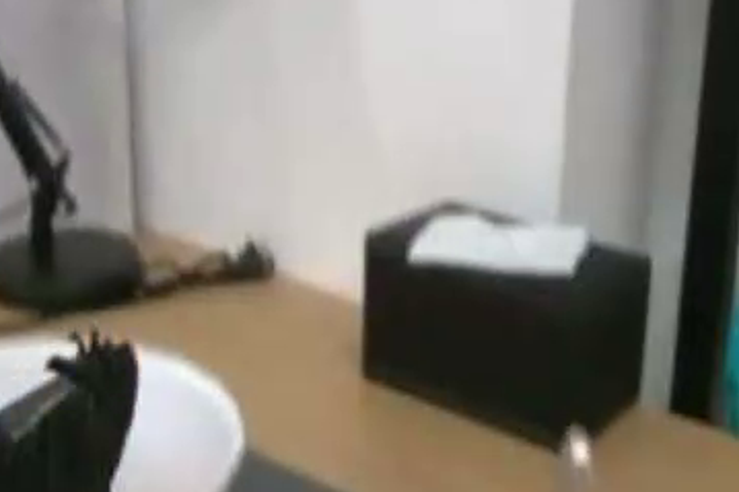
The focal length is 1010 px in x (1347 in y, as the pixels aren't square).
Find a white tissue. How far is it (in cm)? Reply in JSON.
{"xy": [462, 239], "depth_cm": 78.6}
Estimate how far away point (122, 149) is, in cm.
108.7
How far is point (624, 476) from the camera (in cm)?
73.0
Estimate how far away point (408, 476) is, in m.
0.709
